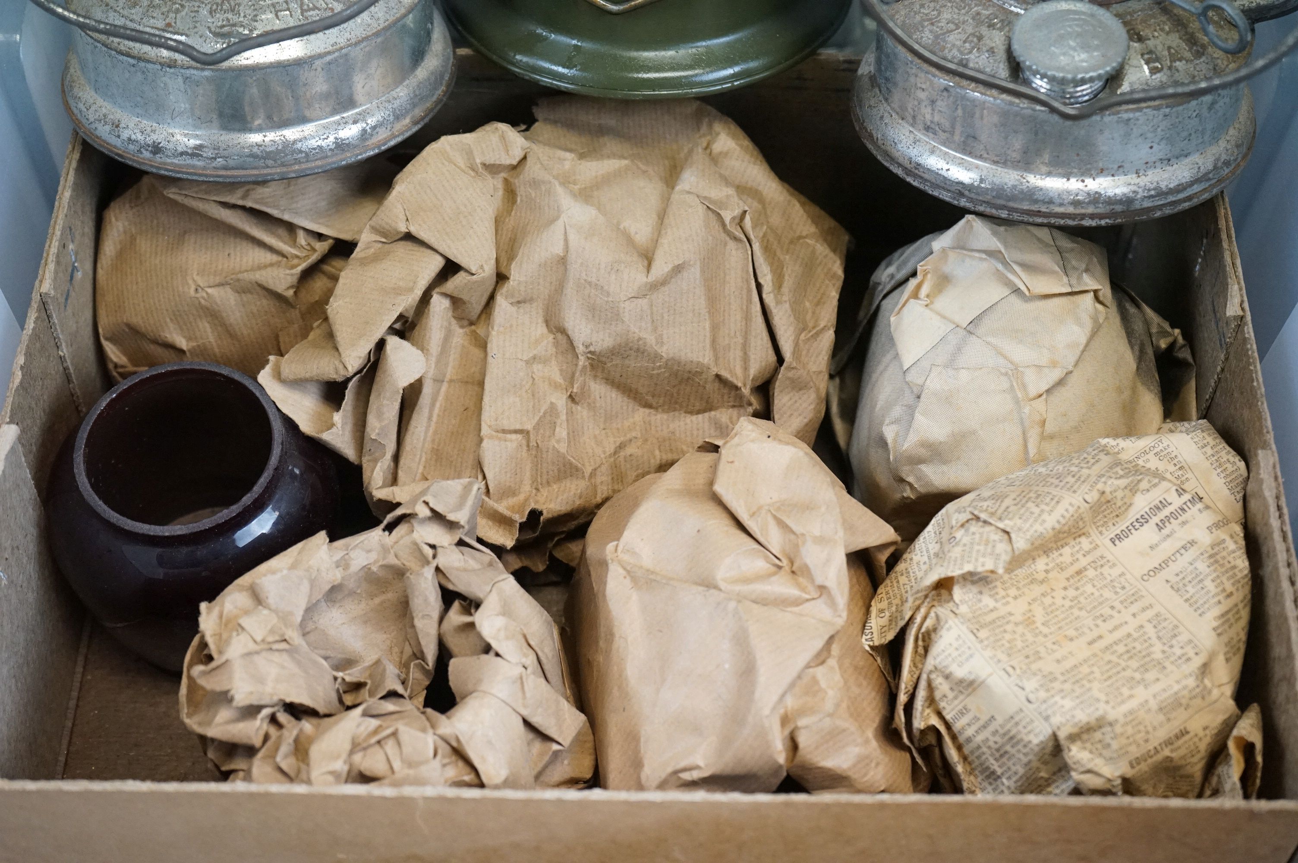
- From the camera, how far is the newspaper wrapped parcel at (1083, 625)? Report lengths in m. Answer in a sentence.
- The distance from the camera to the newspaper wrapped parcel at (1083, 625) is 0.690 meters.
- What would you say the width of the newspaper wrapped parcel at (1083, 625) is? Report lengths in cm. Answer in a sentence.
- Measured across, the newspaper wrapped parcel at (1083, 625) comes to 15.6 centimeters.
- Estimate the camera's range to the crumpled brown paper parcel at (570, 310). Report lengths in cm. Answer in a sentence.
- The crumpled brown paper parcel at (570, 310) lies at roughly 79.7 centimeters from the camera.
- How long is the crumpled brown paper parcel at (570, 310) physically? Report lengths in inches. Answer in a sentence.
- The longest measurement of the crumpled brown paper parcel at (570, 310) is around 10.1 inches.
